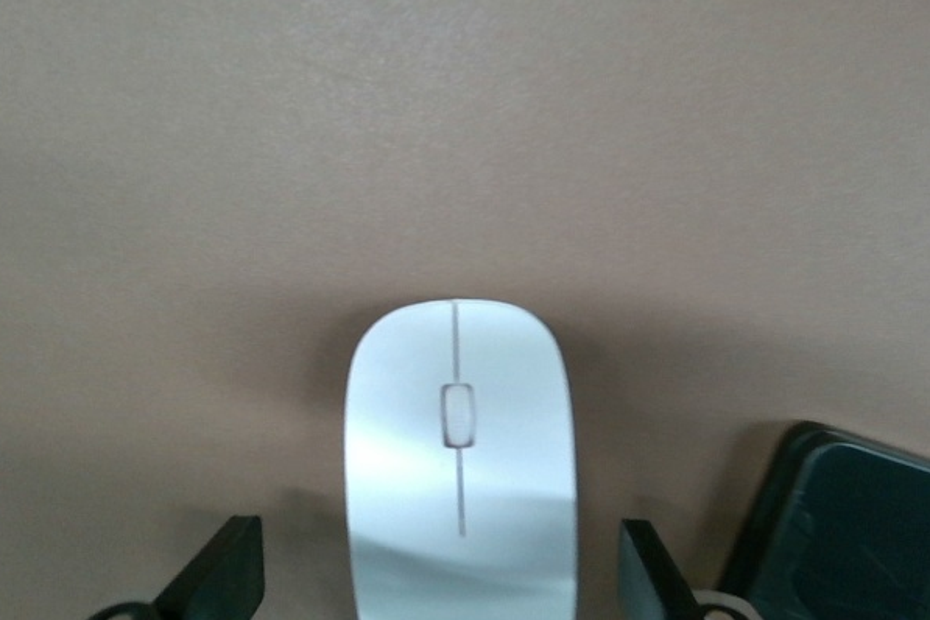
* **lens-to-white mouse at pixel [461, 485] distance:** 0.155 meters
* **pre-approach TCP alignment for the white mouse at pixel [461, 485]:** 0.006 meters right, then 0.016 meters up
